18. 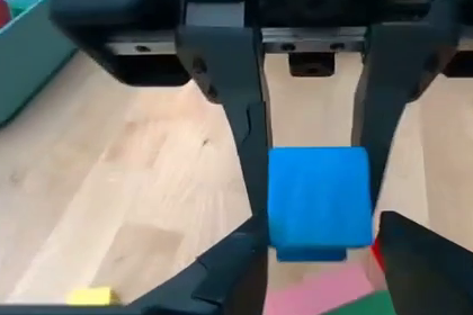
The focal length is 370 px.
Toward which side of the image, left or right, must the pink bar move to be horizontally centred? left
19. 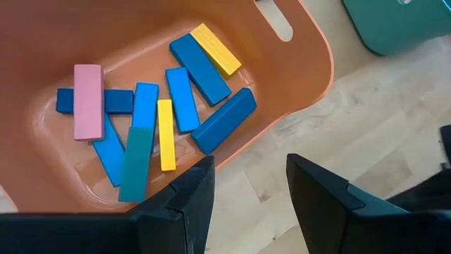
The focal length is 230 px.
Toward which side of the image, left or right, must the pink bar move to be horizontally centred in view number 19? right
